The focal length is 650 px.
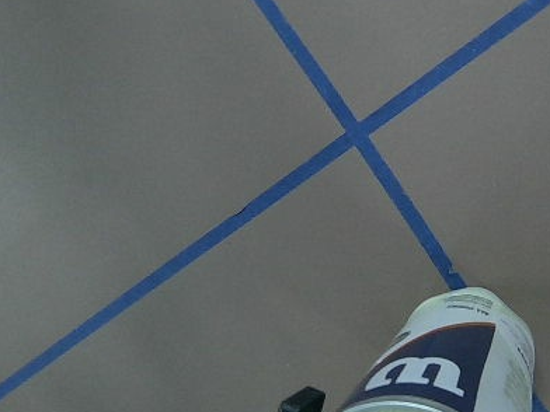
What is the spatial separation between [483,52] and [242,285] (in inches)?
8.41

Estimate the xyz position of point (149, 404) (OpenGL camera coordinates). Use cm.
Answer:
(-9.1, -14.4, -47.5)

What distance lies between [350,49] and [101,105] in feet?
0.589

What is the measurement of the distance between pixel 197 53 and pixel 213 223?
11.2 centimetres

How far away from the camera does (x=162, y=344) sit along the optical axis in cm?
46.6

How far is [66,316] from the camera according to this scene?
1.615 ft

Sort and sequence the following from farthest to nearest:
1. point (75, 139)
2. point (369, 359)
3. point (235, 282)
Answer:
point (75, 139) → point (235, 282) → point (369, 359)

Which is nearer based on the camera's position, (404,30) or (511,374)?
(511,374)

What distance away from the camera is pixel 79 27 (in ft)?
1.519

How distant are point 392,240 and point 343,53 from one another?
119 millimetres

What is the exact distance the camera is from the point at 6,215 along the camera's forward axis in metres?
0.502

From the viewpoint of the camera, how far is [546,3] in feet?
1.163

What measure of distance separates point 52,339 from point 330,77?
28.6cm

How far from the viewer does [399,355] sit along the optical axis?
0.243 m

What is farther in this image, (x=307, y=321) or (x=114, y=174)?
(x=114, y=174)

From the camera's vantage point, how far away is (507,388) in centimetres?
23.3

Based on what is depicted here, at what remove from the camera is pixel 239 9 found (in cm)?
42.0

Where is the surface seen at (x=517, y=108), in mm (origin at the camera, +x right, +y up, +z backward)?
(140, 57, -365)

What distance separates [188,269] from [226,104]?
11.6 cm

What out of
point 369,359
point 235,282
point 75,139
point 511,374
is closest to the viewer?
point 511,374

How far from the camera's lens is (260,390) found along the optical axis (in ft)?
1.450

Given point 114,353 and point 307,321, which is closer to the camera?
point 307,321

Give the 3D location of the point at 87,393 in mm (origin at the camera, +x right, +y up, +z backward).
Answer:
(-139, -140, -493)
